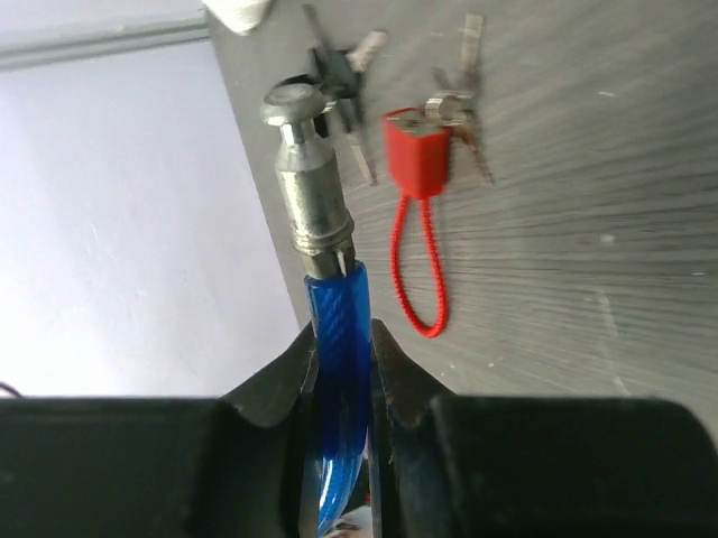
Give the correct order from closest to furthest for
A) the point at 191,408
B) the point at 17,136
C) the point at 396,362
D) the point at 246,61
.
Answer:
the point at 191,408 < the point at 396,362 < the point at 246,61 < the point at 17,136

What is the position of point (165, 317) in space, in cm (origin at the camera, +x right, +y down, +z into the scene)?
(-35.0, 8.2, 81.9)

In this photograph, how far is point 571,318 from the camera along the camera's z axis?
15.6 cm

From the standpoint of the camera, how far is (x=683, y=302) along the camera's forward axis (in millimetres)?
115

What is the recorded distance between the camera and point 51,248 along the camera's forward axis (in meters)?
0.754

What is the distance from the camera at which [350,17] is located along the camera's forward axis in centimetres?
24.3

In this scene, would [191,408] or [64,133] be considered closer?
[191,408]

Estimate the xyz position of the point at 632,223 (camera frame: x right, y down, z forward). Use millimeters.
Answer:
(78, -14, 122)

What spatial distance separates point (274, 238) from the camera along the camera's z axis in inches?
30.51

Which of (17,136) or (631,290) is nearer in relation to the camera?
(631,290)

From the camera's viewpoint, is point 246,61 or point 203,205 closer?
point 246,61

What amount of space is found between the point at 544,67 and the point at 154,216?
792 mm

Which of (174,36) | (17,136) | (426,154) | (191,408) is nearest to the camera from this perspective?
(191,408)

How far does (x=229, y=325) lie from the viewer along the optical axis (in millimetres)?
855

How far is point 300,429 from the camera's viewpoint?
6.8cm

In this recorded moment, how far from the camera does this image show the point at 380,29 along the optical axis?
21.7cm

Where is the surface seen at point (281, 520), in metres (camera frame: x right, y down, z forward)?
(-0.011, 0.037, 0.065)

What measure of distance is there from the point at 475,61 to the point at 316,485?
0.150 m

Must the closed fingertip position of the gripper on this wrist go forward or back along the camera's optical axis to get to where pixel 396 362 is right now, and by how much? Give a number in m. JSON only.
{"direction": "back", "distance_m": 0.048}

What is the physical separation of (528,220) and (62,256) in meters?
0.828

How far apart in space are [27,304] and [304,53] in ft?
2.307

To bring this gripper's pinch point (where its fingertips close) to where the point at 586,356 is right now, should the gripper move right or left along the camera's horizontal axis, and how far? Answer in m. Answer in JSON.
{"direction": "right", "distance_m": 0.085}

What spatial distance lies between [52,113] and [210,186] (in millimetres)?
280

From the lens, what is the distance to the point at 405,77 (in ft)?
0.687

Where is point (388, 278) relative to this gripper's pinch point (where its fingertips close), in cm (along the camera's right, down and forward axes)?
(2.7, -1.5, 16.3)

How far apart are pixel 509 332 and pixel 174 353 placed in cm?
76.2

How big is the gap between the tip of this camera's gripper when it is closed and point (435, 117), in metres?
0.094
